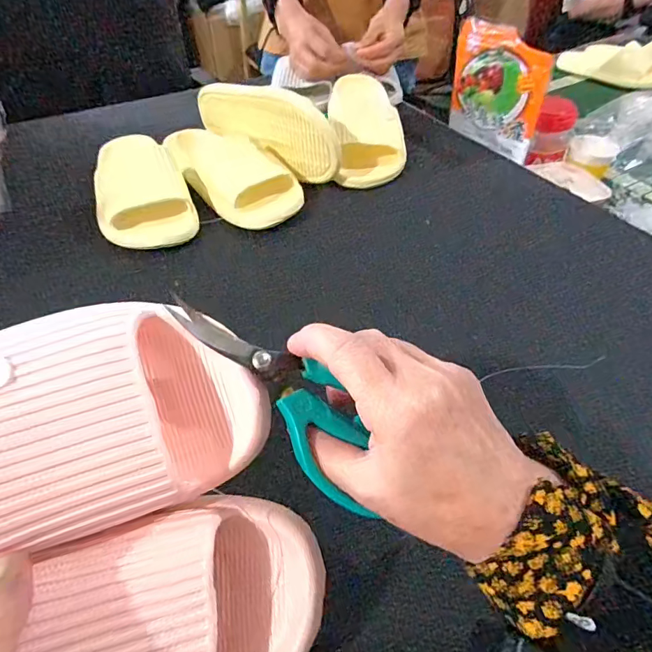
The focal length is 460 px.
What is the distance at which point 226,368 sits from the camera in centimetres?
22.7

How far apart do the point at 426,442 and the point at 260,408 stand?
84 mm

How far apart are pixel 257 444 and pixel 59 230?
0.458m

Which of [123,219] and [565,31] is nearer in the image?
[123,219]

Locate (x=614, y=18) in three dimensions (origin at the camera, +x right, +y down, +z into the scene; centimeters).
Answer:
(98.1, -104.5, 155.3)

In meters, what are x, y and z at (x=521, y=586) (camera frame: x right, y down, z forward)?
(0.084, 0.112, 0.196)

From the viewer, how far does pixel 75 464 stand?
0.606 feet

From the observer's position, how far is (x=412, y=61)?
1.015 meters

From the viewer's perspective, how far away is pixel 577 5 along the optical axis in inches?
64.27

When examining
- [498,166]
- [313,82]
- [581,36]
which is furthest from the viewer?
[581,36]

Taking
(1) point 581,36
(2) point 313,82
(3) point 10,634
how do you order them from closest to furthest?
(3) point 10,634
(2) point 313,82
(1) point 581,36

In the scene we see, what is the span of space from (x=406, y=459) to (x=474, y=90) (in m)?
0.678

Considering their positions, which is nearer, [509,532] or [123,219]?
[509,532]

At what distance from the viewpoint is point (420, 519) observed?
0.646 feet

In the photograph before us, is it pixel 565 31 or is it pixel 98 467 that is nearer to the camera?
pixel 98 467

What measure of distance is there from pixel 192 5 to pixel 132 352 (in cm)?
263.5

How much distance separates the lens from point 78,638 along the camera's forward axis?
0.179 meters

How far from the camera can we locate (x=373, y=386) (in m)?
0.195

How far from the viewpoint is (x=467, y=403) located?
0.686 ft

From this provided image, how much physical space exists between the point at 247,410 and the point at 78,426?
0.074 m

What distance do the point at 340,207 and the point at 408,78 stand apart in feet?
2.069

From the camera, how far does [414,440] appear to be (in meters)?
0.190

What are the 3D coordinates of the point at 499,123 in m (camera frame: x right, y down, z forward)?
(0.255, -0.298, 0.672)
